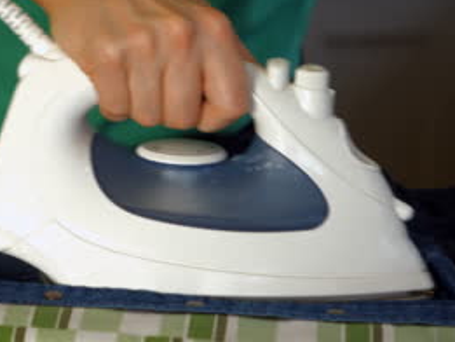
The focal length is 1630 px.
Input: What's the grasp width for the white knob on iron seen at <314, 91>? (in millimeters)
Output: 19
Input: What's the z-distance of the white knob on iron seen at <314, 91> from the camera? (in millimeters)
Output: 917
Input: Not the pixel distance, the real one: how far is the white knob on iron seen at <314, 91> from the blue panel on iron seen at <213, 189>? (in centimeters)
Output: 8.4
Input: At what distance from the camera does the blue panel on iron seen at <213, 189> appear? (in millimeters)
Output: 947
